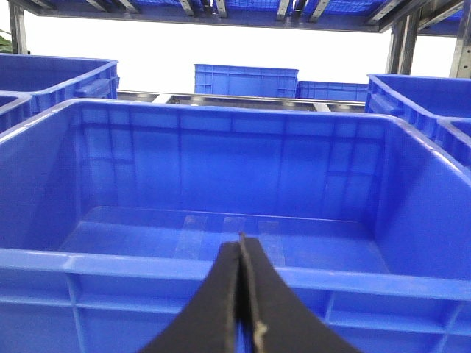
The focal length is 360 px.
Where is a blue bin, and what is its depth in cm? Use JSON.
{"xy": [118, 212], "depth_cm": 51.9}
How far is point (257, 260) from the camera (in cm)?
9.7
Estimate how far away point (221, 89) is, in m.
1.485
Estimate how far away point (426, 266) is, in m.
0.352
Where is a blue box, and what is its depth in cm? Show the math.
Location: (213, 79)
Edge pixels: (195, 78), (296, 83)
Span in pixels = √((296 - 195)² + (83 - 78)²) = 101 px
Actual span ≈ 41.2 cm
Distance from the camera = focal length × actual span / span in pixels = 360 × 41.2 / 101 = 146.9 cm
